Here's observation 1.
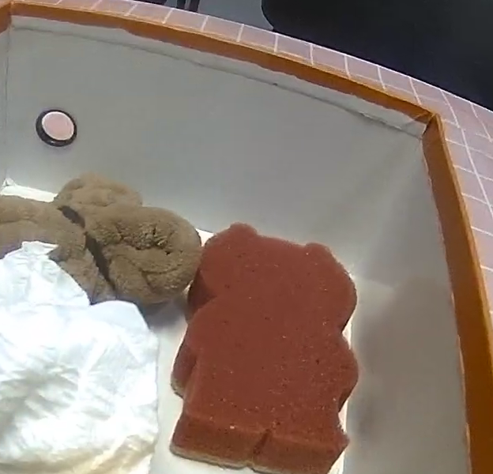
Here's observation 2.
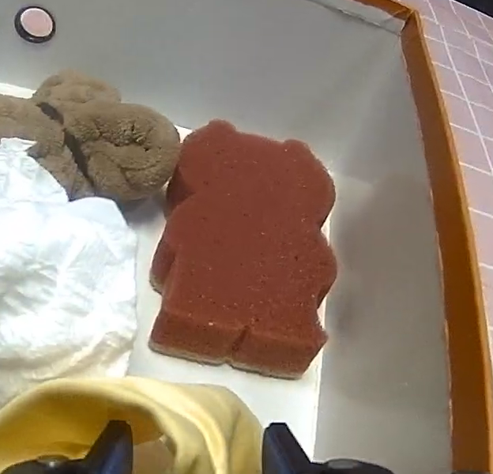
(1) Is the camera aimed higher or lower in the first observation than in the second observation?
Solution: higher
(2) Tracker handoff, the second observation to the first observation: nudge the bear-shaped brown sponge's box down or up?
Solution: down
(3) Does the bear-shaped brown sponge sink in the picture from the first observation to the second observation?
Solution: no
